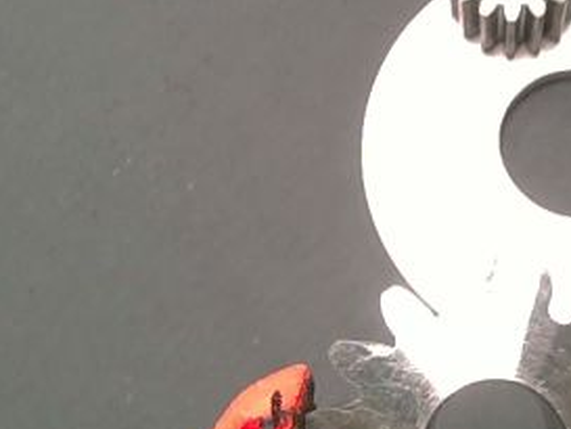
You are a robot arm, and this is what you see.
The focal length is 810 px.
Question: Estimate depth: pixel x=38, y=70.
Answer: 30.2 centimeters

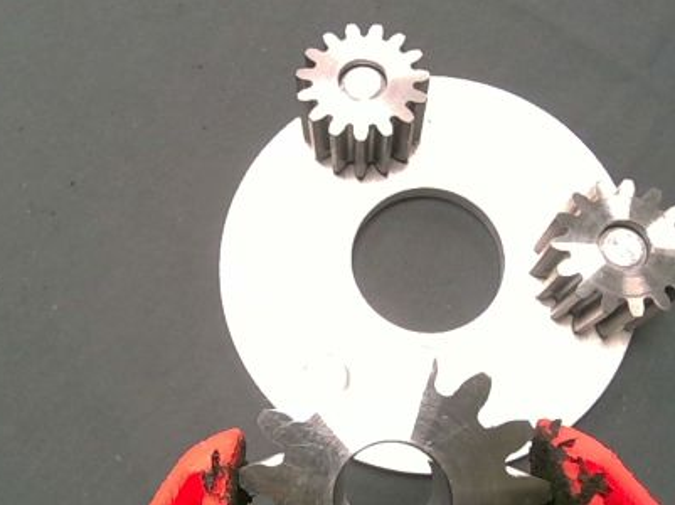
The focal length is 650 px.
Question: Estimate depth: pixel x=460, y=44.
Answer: 25.2 centimeters

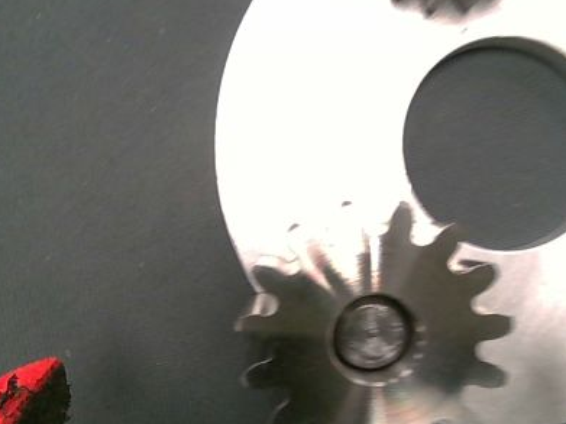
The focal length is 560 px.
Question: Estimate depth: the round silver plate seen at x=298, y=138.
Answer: 13.1 centimeters

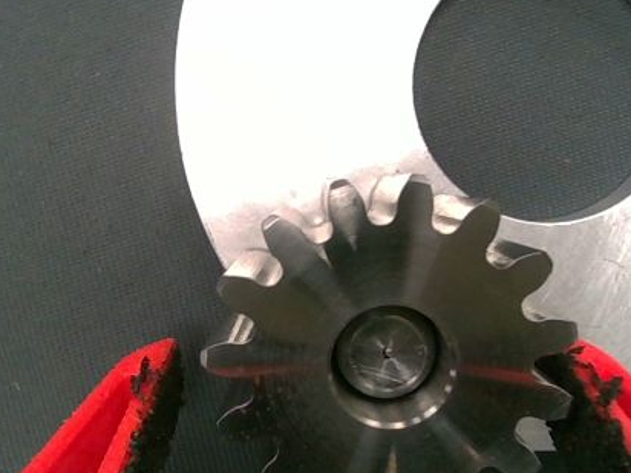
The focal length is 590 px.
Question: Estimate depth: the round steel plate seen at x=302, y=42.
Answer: 10.5 centimeters

